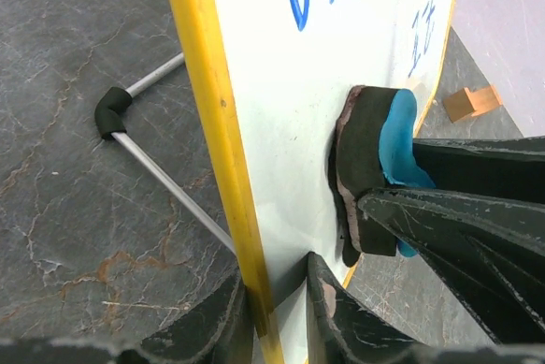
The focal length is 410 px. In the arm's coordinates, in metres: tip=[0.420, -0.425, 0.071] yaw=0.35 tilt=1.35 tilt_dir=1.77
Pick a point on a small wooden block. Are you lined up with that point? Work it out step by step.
Small wooden block: at (466, 105)
Going straight down, the gripper lands at: (279, 264)
Gap right in the picture ≈ 0.242 m
Gap up in the picture ≈ 0.210 m
Picture right, in the arm's axes = (cos(yaw), sin(yaw)) = (cos(0.35), sin(0.35)) = (0.939, 0.343)
Picture up, in the arm's axes = (-sin(yaw), cos(yaw)) = (-0.343, 0.939)
Move = gap right × picture right + gap up × picture up = 0.242 × (0.939, 0.343) + 0.210 × (-0.343, 0.939) = (0.155, 0.280) m
Goal = tip + move = (0.420, -0.425) + (0.155, 0.280) = (0.575, -0.145) m
Length of the move = √(0.155² + 0.280²) = 0.320 m
Lined up (within 0.02 m)? 0.320 ≥ 0.02, so no
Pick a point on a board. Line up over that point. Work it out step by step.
Board: at (282, 47)
Going straight down, the gripper lands at: (279, 264)
Gap right in the picture ≈ -0.042 m
Gap up in the picture ≈ 0.025 m
Picture right, in the arm's axes = (cos(yaw), sin(yaw)) = (cos(0.35), sin(0.35)) = (0.939, 0.343)
Picture up, in the arm's axes = (-sin(yaw), cos(yaw)) = (-0.343, 0.939)
Move = gap right × picture right + gap up × picture up = -0.042 × (0.939, 0.343) + 0.025 × (-0.343, 0.939) = (-0.048, 0.009) m
Goal = tip + move = (0.420, -0.425) + (-0.048, 0.009) = (0.372, -0.416) m
Length of the move = √((-0.048)² + 0.009²) = 0.049 m
Already lined up (within 0.02 m)? 0.049 ≥ 0.02, so no
